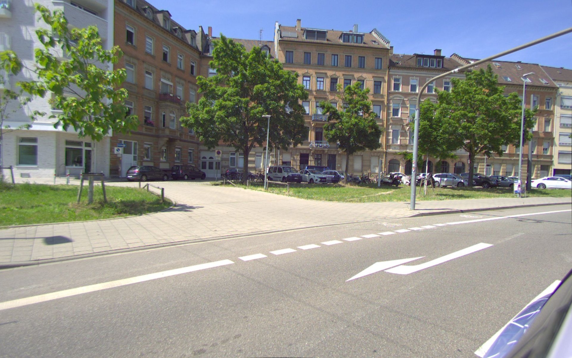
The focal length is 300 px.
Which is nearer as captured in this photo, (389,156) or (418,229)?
(418,229)

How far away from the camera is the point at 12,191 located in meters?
13.3

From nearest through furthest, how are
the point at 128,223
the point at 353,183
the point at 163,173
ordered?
the point at 128,223 < the point at 353,183 < the point at 163,173

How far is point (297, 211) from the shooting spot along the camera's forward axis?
10.7 meters

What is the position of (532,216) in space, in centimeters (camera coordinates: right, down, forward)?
(1020, 159, 1205)

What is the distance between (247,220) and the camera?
872 centimetres

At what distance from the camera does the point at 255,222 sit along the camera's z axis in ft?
28.0

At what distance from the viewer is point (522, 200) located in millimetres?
18784

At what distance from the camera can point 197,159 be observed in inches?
1564

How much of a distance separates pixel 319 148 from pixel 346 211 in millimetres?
30635

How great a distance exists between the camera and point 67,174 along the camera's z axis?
2147cm

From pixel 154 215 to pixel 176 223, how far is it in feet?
4.34

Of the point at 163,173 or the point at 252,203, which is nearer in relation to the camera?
the point at 252,203

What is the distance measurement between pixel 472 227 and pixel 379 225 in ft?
9.14

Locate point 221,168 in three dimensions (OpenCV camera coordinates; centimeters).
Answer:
(-818, -91, 4013)

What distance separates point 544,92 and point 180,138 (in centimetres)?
5345

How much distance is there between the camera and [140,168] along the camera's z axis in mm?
26265

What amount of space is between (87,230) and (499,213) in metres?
15.2

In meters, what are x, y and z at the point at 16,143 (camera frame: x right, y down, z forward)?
(-21.81, -2.57, 24.27)

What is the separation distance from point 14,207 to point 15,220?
239 cm

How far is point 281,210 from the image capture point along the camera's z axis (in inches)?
421

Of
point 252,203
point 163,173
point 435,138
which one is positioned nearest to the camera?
point 252,203

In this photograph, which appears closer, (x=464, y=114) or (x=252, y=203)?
(x=252, y=203)
